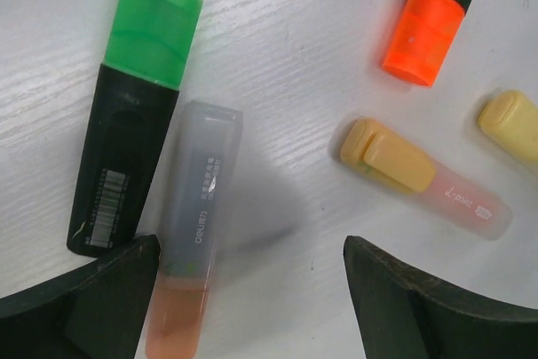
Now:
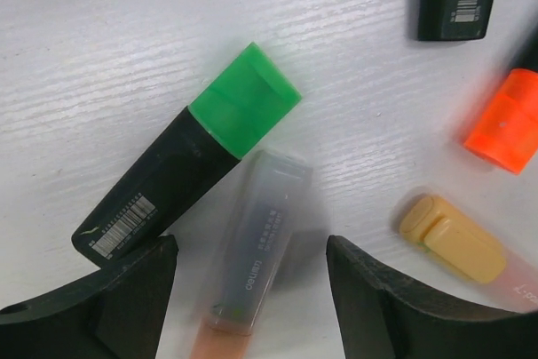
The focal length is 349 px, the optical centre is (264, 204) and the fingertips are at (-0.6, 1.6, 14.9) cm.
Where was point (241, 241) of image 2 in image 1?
[184, 194]
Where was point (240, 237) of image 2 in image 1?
[182, 191]
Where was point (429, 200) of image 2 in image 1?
[362, 123]
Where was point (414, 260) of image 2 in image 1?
[358, 186]
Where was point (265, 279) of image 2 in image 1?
[214, 228]
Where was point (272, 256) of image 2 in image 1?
[217, 202]
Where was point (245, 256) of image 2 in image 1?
[190, 209]
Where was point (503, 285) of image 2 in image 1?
[437, 191]
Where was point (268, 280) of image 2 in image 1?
[217, 230]
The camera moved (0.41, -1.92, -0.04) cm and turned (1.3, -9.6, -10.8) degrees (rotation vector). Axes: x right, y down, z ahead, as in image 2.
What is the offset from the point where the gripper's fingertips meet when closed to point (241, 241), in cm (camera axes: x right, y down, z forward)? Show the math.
Match in image 1: (184, 194)
Lens distortion: small
With the camera's turn undone = (184, 194) rotated by (-1.3, 9.6, 10.8) degrees = (246, 193)
Parallax in y = 193 − 241 = -48 px
Pixels from centre = 193 − 204 = -11 px
Depth = (focal length × move down − pixels from centre × move ahead) ÷ parallax = (349 × (-1.92) − (-11) × (-0.04)) ÷ (-48) = (-670.08 − 0.44) ÷ (-48) = -670.52 ÷ (-48) = 14.0 cm
Right of the camera = (x − centre x) × depth ÷ focal length = (241 − 264) × 14.0 ÷ 349 = -0.9 cm
Down from the camera = (y − centre y) × depth ÷ focal length = (241 − 204) × 14.0 ÷ 349 = 1.5 cm
From the fingertips = (right, down, depth) − fingertips = (-0.9, 1.5, 14.0) − (-0.6, 1.6, 14.9) = (-0.3, -0.1, -0.9) cm
If I closed now, would that point be between the fingertips? yes
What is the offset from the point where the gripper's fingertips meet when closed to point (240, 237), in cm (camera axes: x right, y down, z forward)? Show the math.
Match in image 1: (182, 191)
Lens distortion: small
With the camera's turn undone = (182, 191) rotated by (-1.3, 9.6, 10.8) degrees = (245, 190)
Parallax in y = 190 − 237 = -47 px
Pixels from centre = 190 − 204 = -14 px
Depth = (focal length × move down − pixels from centre × move ahead) ÷ parallax = (349 × (-1.92) − (-14) × (-0.04)) ÷ (-47) = (-670.08 − 0.56) ÷ (-47) = -670.64 ÷ (-47) = 14.3 cm
Right of the camera = (x − centre x) × depth ÷ focal length = (240 − 264) × 14.3 ÷ 349 = -1.0 cm
Down from the camera = (y − centre y) × depth ÷ focal length = (237 − 204) × 14.3 ÷ 349 = 1.4 cm
From the fingertips = (right, down, depth) − fingertips = (-1.0, 1.4, 14.3) − (-0.6, 1.6, 14.9) = (-0.4, -0.2, -0.6) cm
If I closed now, would that point be between the fingertips? yes
